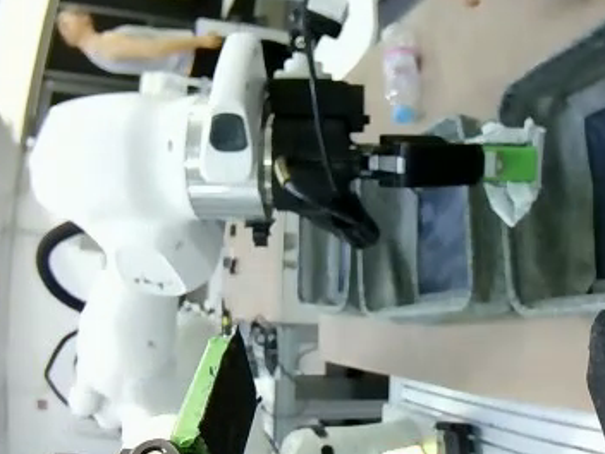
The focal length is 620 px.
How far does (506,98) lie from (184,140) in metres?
0.322

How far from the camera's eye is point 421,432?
114.0 cm

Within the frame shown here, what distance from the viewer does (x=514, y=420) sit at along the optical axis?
0.886 metres

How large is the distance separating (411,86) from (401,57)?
50 mm

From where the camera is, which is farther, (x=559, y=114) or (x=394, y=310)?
(x=394, y=310)

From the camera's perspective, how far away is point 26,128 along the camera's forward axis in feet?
20.328

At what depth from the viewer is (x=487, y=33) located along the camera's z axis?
0.766 metres

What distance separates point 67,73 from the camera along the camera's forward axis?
6.774 meters

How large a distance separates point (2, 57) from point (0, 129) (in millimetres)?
1082

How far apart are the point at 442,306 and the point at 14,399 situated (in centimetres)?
566.8

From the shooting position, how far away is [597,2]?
1.823ft

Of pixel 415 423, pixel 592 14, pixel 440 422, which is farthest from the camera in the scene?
pixel 415 423

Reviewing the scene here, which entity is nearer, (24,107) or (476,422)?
(476,422)

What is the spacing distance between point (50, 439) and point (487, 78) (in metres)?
5.596

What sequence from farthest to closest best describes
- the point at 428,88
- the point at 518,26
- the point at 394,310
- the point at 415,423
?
the point at 415,423 → the point at 428,88 → the point at 394,310 → the point at 518,26

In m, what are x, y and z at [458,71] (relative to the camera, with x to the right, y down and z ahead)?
(0.213, -0.215, 0.834)

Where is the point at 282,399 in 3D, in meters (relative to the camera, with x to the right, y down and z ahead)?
(-0.077, 0.596, 2.127)

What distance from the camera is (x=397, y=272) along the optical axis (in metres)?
0.901

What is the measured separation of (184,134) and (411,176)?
14.8 centimetres

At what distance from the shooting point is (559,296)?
0.553 m

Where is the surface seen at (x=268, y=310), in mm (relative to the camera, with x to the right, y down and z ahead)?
(-129, 312, 2351)

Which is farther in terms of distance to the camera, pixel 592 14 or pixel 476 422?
pixel 476 422

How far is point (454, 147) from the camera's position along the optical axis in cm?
38.6
